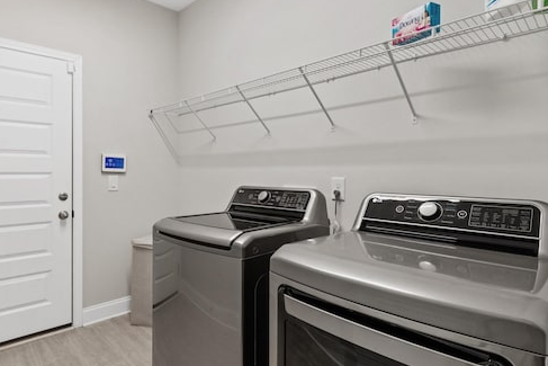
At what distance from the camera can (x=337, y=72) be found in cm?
176

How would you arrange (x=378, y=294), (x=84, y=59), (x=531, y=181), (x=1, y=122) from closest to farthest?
(x=378, y=294), (x=531, y=181), (x=1, y=122), (x=84, y=59)

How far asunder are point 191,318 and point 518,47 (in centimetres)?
158

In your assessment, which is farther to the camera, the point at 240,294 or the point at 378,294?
the point at 240,294

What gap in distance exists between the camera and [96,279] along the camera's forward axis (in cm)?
251

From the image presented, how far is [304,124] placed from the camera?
6.38ft

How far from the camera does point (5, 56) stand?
2038 millimetres

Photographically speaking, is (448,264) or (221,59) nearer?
(448,264)

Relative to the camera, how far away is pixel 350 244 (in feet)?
3.65

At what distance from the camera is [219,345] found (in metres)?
1.25

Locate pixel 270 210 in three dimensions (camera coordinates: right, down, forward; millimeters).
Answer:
(-23, 142, 1808)

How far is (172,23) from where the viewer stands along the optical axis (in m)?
2.92

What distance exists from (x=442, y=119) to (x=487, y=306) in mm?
971

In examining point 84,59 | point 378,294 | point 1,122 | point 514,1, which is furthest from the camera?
point 84,59

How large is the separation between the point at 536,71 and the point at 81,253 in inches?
108

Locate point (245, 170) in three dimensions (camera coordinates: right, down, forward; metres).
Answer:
(-0.19, -0.08, 2.27)

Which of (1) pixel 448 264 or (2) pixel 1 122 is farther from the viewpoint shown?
(2) pixel 1 122

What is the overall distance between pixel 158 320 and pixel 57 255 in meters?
1.25

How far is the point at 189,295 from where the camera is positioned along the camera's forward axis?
4.45ft

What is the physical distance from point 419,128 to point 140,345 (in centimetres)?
212

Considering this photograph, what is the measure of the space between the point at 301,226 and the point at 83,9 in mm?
2309

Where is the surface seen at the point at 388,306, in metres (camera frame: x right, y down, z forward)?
(0.25, 0.27, 0.77)

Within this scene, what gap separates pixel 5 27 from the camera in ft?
6.72
